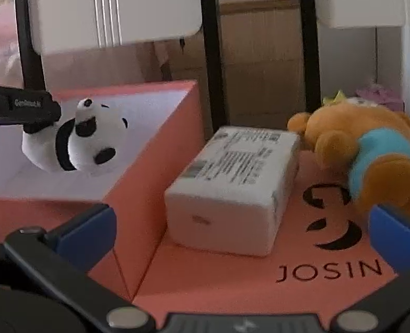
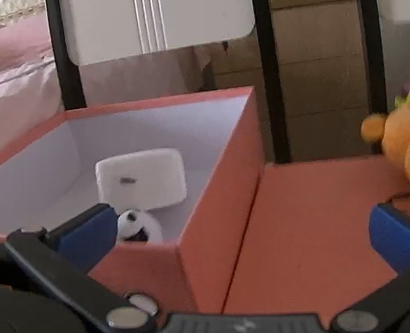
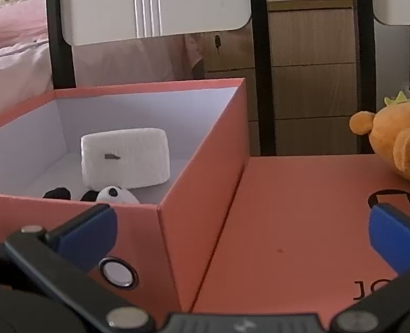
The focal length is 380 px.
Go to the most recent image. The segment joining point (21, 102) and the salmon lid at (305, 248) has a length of 42.4 cm.
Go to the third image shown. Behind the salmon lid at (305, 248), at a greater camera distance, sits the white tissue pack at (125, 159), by 8.8 cm.
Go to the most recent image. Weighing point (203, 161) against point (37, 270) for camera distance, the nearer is point (37, 270).
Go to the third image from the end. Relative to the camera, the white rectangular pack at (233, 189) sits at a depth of 29.4 cm.
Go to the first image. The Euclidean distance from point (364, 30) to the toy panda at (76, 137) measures 129.6 cm.
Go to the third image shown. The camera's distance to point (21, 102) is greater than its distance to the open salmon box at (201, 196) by 23.0 cm.
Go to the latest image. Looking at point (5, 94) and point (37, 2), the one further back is point (37, 2).
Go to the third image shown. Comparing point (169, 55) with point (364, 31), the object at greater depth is point (169, 55).
